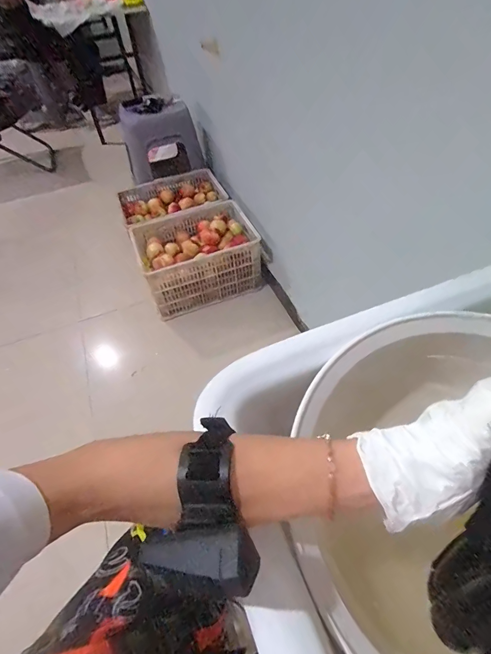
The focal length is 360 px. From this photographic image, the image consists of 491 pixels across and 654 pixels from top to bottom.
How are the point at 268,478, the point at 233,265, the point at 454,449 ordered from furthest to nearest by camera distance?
the point at 233,265 → the point at 268,478 → the point at 454,449

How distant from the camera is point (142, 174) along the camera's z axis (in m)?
2.042

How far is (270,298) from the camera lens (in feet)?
5.145

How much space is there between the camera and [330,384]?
1.180 feet

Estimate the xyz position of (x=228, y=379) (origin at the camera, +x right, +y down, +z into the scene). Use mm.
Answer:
(-17, 52, 355)

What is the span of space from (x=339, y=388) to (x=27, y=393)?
1640mm

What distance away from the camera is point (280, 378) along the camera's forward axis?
0.364 metres

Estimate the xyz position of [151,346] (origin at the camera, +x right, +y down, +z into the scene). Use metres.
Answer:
(-0.427, 0.089, 1.638)

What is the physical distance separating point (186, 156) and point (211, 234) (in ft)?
2.444

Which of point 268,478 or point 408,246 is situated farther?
point 408,246

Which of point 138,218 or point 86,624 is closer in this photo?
point 86,624

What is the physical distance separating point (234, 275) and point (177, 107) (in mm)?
841

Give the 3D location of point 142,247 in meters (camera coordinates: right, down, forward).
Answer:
(-0.436, -0.336, 1.521)

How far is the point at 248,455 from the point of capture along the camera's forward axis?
0.249m

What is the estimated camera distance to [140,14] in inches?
85.50

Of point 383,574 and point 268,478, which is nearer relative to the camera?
point 268,478

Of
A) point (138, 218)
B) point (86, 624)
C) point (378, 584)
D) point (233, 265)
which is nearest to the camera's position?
point (378, 584)

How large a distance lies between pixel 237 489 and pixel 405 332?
0.249 metres

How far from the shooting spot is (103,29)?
217.1 cm

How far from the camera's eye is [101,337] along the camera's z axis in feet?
5.180

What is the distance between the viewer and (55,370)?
1.592m

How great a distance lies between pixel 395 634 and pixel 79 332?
4.967 ft

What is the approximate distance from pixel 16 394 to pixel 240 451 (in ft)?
5.501
